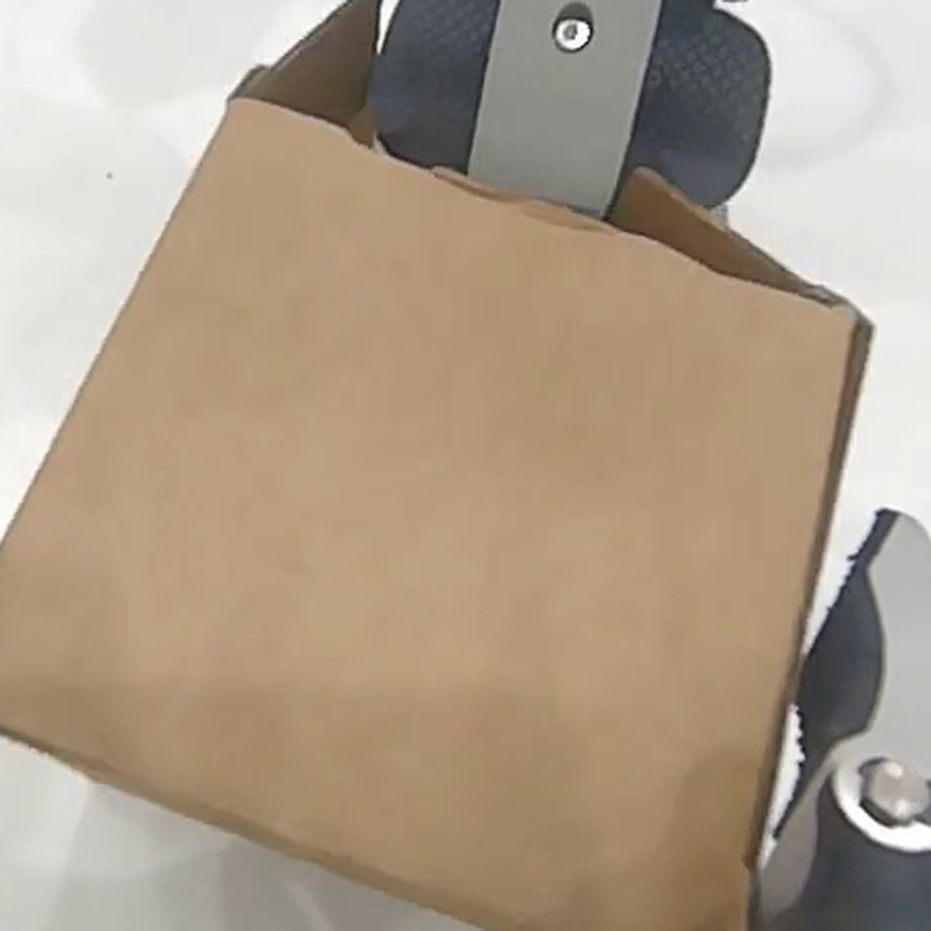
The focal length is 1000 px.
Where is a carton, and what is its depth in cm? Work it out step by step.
Location: (418, 538)
Opposite edges: (108, 337), (807, 617)
Span in the image = √((807 - 108)² + (617 - 337)²) = 753 px
Physical span ≈ 8.0 cm
Distance from the camera = focal length · physical span / span in the image = 1000 · 8.0 / 753 = 10.6 cm
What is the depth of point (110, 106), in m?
0.23
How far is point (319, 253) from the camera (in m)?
0.12
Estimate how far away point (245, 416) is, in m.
0.11
